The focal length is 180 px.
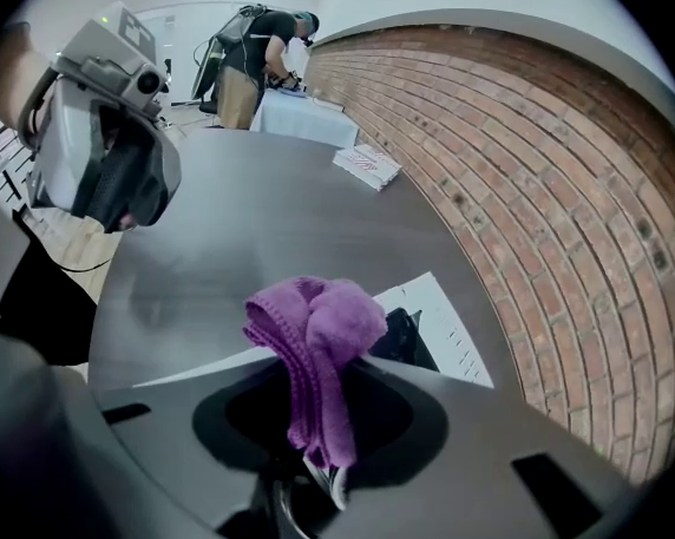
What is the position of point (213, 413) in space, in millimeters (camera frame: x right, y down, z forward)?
(-39, 47, 40)

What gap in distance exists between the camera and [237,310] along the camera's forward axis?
19.0cm

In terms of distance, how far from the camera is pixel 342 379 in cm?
9.5

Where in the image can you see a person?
[259, 59]

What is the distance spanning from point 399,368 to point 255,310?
0.088 metres

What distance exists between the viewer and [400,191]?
1.836ft

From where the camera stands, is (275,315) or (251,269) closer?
(275,315)

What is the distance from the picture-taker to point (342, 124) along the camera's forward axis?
3.070 feet

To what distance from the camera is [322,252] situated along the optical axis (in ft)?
0.943

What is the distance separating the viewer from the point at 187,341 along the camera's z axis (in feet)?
0.486

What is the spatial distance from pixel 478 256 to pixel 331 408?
58.4 cm

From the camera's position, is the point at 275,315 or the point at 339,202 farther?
the point at 339,202

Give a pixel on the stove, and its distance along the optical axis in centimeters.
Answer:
(446, 314), 19.8 centimeters

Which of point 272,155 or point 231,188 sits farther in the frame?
point 272,155

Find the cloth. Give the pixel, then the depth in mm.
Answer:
(322, 336), 99 mm

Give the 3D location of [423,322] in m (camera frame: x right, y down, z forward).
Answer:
(0.091, 0.056, 0.176)

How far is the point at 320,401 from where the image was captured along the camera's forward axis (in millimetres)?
82

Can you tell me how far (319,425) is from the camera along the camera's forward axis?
0.259ft

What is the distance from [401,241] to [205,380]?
1.344 feet

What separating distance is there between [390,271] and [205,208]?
34.6cm
